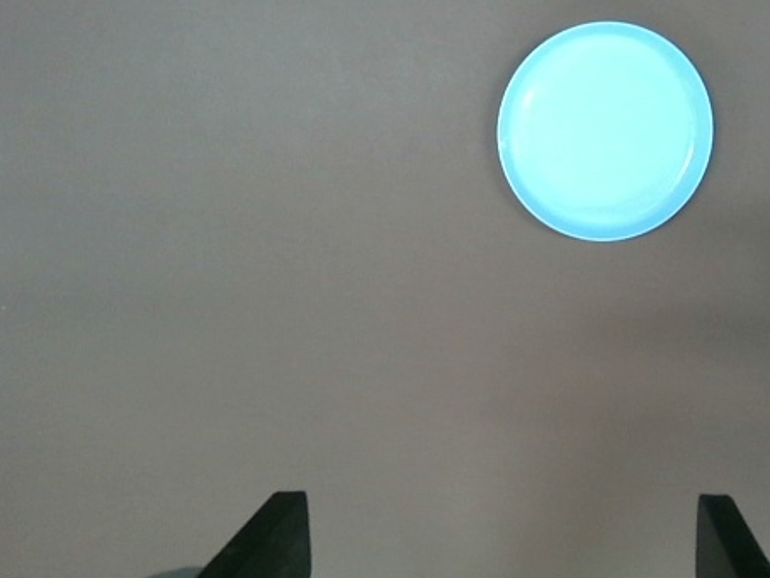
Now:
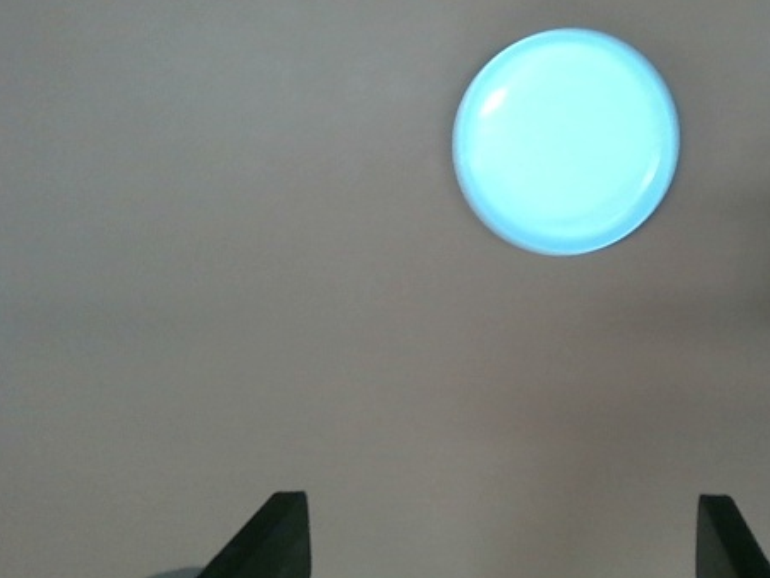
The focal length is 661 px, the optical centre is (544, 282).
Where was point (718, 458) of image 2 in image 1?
[738, 449]
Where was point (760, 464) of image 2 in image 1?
out of view
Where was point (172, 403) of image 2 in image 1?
[206, 372]
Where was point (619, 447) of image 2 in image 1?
[641, 435]
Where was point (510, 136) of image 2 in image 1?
[551, 124]
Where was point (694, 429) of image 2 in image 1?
[716, 419]
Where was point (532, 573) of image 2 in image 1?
[550, 555]
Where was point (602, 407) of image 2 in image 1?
[627, 393]
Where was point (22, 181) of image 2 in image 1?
[75, 148]
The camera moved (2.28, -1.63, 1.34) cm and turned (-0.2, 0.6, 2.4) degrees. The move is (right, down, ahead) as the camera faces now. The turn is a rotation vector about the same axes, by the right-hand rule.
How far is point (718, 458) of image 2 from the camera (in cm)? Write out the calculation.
Match in image 1: (738, 449)
Lens distortion: small
Without the rotation = (738, 449) rotated by (0.2, -0.6, -2.4) degrees = (737, 438)
Shift in y = 438 − 458 = -20 px
Pixels from centre = 438 − 282 = 156 px
Depth = (focal length × move down − pixels from centre × move ahead) ÷ shift = (661 × (-1.63) − 156 × 1.34) ÷ (-20) = (-1077.43 − 209.04) ÷ (-20) = -1286.47 ÷ (-20) = 64.3 cm
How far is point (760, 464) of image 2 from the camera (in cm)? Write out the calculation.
Match in image 1: out of view, so can't triangulate
Depth ≈ 64.1 cm
